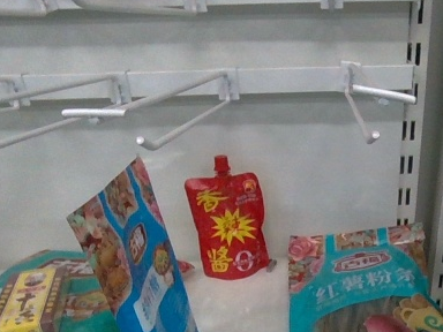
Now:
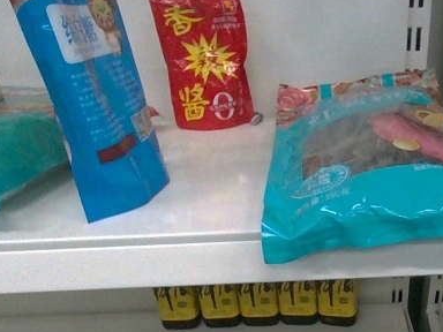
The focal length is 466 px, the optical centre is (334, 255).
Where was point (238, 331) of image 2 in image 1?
out of view
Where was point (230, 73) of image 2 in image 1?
[249, 235]
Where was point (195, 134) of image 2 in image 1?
[221, 283]
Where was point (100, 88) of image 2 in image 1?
[162, 327]
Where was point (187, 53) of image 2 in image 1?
[214, 223]
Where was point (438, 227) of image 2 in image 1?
out of view
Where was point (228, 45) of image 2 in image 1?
[249, 214]
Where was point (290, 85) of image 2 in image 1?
[299, 235]
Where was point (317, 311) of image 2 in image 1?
out of view
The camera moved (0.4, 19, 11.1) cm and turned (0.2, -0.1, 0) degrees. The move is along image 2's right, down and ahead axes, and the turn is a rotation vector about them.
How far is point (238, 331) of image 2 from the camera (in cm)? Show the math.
In image 1: out of view, so can't triangulate
Estimated depth ~ 71.8 cm
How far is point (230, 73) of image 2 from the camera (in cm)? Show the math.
In image 1: (249, 235)
Lens distortion: small
With the camera's turn undone = (249, 235) rotated by (-0.2, 0.1, 0) degrees = (250, 237)
Shift in y = 237 - 73 = 164 px
Pixels from centre = 237 - 255 = -18 px
Depth = (focal length * move down - pixels from centre * move ahead) / shift = (466 * 19 - (-18) * 11.1) / 164 = (8854 - (-199.8)) / 164 = 9053.8 / 164 = 55.2 cm
